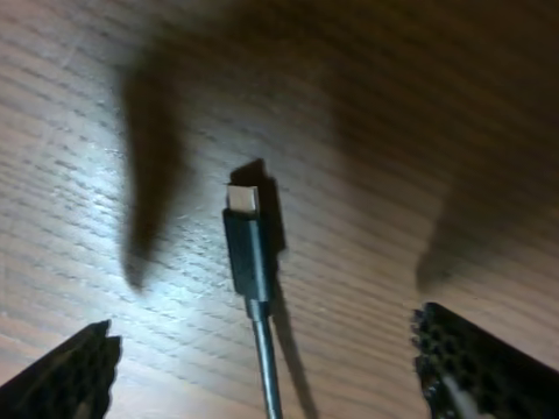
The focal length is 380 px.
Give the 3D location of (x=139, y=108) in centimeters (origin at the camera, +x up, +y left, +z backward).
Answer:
(2.2, 3.1, -8.0)

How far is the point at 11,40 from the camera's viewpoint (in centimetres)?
7.2

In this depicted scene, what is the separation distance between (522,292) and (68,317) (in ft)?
0.439

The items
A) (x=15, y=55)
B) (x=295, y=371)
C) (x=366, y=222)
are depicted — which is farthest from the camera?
(x=295, y=371)

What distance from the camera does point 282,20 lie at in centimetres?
7.3

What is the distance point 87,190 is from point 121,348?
0.190 feet

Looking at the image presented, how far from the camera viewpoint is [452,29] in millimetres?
76

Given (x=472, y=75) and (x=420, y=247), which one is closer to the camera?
(x=472, y=75)

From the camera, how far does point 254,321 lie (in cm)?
10.2

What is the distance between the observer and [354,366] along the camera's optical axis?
126 millimetres

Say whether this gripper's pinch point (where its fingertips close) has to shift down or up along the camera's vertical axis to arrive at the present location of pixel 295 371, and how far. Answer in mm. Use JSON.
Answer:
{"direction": "down", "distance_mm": 20}

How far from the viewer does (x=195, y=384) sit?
0.129 meters

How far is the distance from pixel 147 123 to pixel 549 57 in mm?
84

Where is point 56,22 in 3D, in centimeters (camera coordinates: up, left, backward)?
(3.7, 4.4, -7.1)

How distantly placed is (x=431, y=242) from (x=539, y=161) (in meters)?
0.030

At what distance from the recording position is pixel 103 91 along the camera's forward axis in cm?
7.8

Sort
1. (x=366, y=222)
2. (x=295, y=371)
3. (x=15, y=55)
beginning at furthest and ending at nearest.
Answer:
1. (x=295, y=371)
2. (x=366, y=222)
3. (x=15, y=55)

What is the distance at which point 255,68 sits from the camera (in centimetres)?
7.7

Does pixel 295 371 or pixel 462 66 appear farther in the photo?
pixel 295 371

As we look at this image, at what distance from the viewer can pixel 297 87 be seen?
0.080 meters

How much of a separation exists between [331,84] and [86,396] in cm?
8.8

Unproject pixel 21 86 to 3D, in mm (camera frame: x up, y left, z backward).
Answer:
(26, 55, -76)

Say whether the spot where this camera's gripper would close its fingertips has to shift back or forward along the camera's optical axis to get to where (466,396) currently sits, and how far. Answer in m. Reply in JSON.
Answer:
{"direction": "back", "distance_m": 0.028}

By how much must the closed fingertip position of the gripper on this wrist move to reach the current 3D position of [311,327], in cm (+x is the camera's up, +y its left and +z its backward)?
(-0.2, -1.7, -2.1)

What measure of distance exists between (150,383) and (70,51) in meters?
0.108

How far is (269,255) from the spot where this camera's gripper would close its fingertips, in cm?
2.4

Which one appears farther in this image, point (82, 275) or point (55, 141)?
point (82, 275)
